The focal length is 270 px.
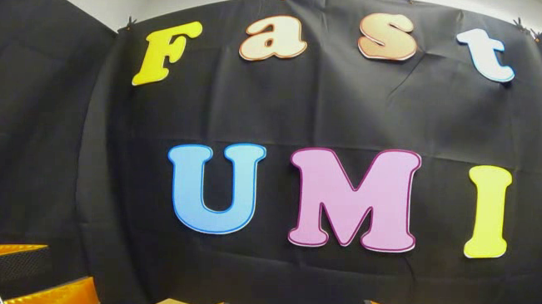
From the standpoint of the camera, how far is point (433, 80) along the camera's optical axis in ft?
2.28

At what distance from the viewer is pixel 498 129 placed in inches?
23.55

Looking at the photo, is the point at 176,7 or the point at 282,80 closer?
the point at 282,80

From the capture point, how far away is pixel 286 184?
74.1 centimetres

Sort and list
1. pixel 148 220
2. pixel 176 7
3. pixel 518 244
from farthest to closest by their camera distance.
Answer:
pixel 176 7 > pixel 148 220 > pixel 518 244

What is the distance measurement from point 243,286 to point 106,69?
42.75 inches

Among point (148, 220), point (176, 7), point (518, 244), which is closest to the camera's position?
point (518, 244)

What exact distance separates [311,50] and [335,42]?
8.5cm

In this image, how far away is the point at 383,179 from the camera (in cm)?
66.2

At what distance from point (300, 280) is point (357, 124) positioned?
53.6 centimetres

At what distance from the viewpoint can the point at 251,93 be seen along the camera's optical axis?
83.6 centimetres

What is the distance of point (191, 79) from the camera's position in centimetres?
86.2

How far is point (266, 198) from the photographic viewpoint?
74.9 centimetres

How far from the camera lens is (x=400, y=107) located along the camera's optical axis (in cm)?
70.3

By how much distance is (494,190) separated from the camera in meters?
0.56

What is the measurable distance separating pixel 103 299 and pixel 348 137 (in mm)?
1101

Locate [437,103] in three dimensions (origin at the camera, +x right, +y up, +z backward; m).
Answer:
(0.486, 0.185, -0.675)

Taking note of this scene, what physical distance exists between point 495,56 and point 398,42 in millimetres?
396

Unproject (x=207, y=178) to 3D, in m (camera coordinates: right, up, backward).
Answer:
(-0.196, -0.088, -0.806)

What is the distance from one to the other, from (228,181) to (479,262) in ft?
2.65

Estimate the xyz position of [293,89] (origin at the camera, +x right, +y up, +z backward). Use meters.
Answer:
(0.066, 0.222, -0.803)

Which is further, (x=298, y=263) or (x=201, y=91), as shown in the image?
(x=201, y=91)

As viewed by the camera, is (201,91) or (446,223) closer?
(446,223)
